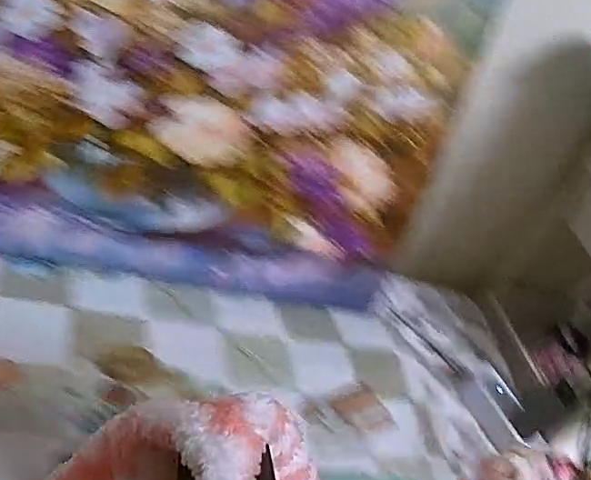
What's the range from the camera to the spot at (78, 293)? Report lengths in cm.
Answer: 45.3 cm from the camera.
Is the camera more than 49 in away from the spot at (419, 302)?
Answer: No
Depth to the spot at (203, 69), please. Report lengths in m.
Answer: 0.443 m from the camera.
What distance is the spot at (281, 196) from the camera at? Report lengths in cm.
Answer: It's roughly 51.6 cm from the lens.
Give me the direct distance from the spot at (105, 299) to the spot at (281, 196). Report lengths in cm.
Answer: roughly 18.5 cm
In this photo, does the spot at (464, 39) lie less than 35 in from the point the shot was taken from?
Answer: Yes
